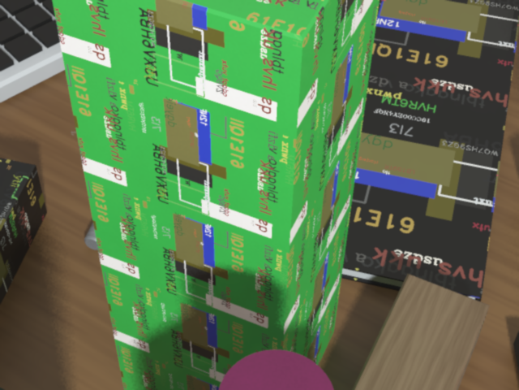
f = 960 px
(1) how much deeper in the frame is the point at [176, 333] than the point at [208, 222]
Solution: 61 mm
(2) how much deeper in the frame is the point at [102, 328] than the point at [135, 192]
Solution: 137 mm
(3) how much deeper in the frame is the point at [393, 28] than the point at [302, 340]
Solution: 205 mm
